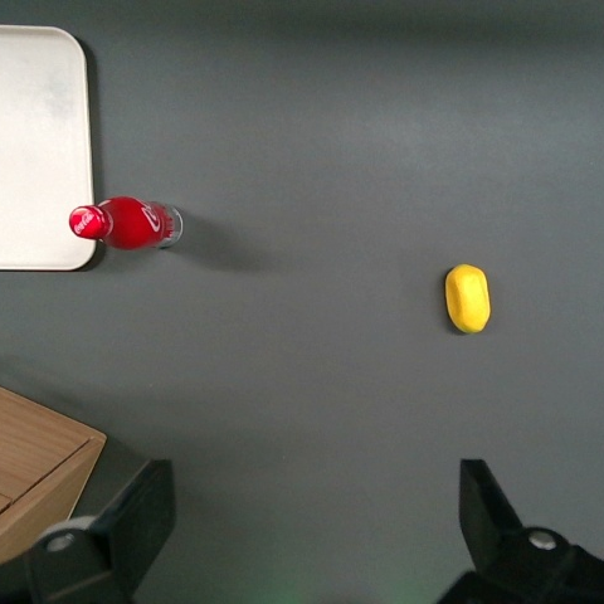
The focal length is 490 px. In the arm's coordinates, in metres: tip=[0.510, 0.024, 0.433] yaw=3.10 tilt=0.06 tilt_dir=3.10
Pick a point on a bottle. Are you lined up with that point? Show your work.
Bottle: at (127, 223)
Where the gripper would land: (313, 300)
Error right in the picture ~ -0.166 m
Error up in the picture ~ 0.091 m
Picture right, in the arm's axes = (cos(yaw), sin(yaw)) = (cos(3.10), sin(3.10)) = (-0.999, 0.042)
Picture up, in the arm's axes = (-sin(yaw), cos(yaw)) = (-0.042, -0.999)
Move = error right * picture right + error up * picture up = -0.166 * (-0.999, 0.042) + 0.091 * (-0.042, -0.999) = (0.162, -0.098) m
Target = tip + move = (0.510, 0.024) + (0.162, -0.098) = (0.672, -0.074) m
Distance to move = sqrt(0.162**2 + (-0.098)**2) = 0.189 m
Lined up (within 0.02 m)? 0.189 >= 0.02, so no
